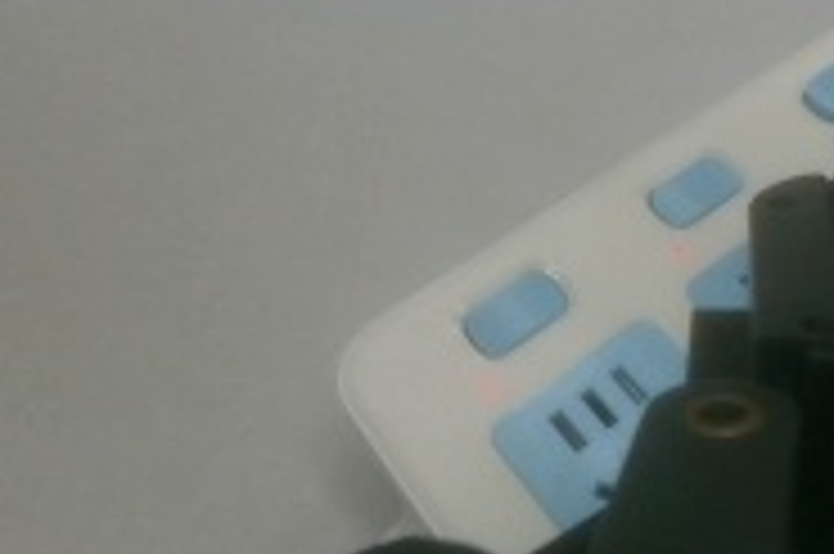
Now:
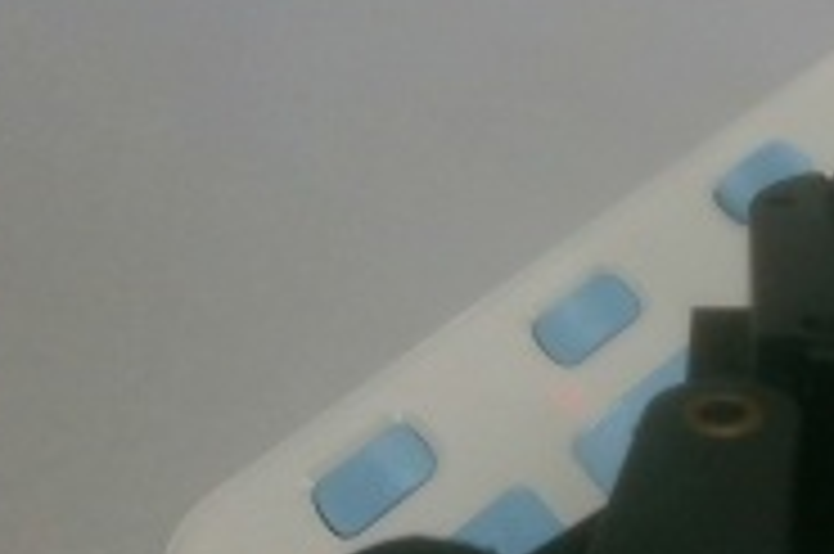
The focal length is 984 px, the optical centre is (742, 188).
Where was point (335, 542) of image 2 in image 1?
[484, 362]
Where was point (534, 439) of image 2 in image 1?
[653, 284]
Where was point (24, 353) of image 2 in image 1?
[181, 234]
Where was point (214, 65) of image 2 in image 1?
[336, 2]
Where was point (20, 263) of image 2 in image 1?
[173, 161]
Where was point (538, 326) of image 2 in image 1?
[652, 197]
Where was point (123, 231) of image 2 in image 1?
[263, 137]
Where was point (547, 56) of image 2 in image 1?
[636, 0]
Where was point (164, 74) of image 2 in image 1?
[293, 9]
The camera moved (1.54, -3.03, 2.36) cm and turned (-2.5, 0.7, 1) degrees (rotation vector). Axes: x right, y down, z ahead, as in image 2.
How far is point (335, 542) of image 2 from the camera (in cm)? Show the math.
In image 1: (484, 362)
Lens distortion: small
With the camera's turn undone = (484, 362) rotated by (2.5, -0.7, -1) degrees = (476, 323)
Parallax in y = 323 - 542 = -219 px
Pixels from centre = 323 - 188 = 135 px
Depth = (focal length * move down - pixels from centre * move ahead) / parallax = (984 * (-3.03) - 135 * 2.36) / (-219) = (-2981.52 - 318.6) / (-219) = -3300.12 / (-219) = 15.1 cm
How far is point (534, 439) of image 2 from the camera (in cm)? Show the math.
In image 1: (653, 284)
Lens distortion: small
With the camera's turn undone = (653, 284) rotated by (2.5, -0.7, -1) degrees = (642, 243)
Parallax in y = 243 - 439 = -196 px
Pixels from centre = 243 - 188 = 55 px
Depth = (focal length * move down - pixels from centre * move ahead) / parallax = (984 * (-3.03) - 55 * 2.36) / (-196) = (-2981.52 - 129.8) / (-196) = -3111.32 / (-196) = 15.9 cm
